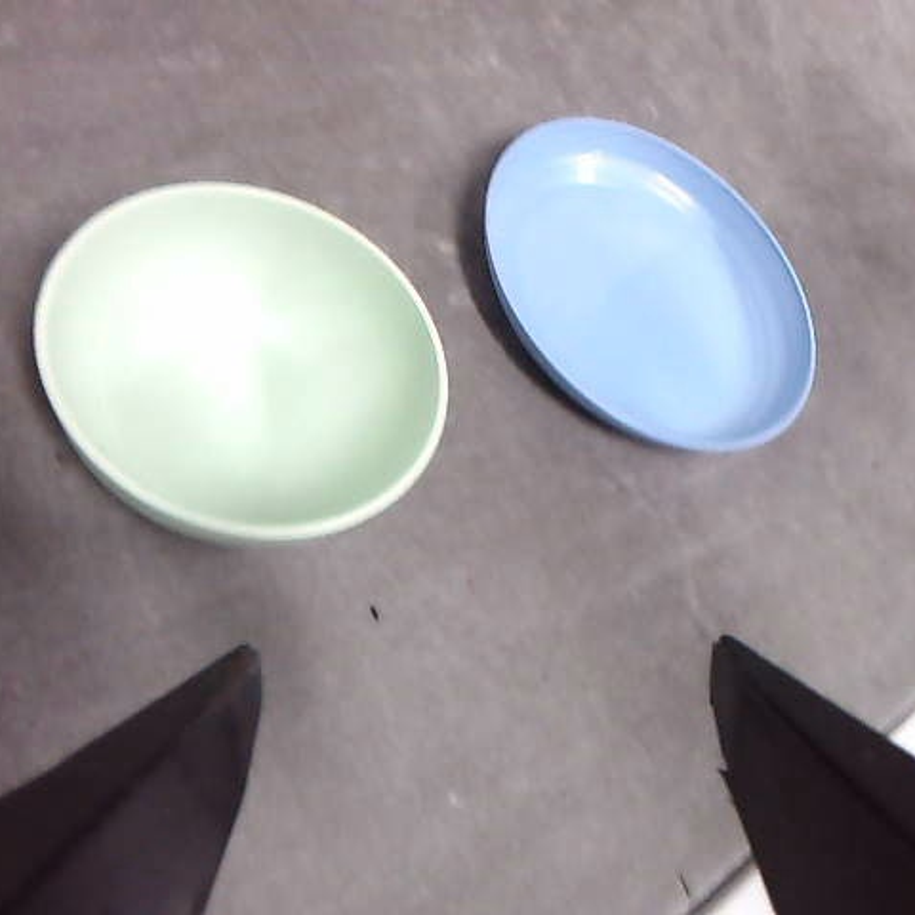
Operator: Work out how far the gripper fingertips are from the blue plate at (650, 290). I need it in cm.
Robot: 38.4 centimeters
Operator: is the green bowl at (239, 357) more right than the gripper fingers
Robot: no
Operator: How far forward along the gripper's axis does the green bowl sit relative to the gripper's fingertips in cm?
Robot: 23.3 centimeters
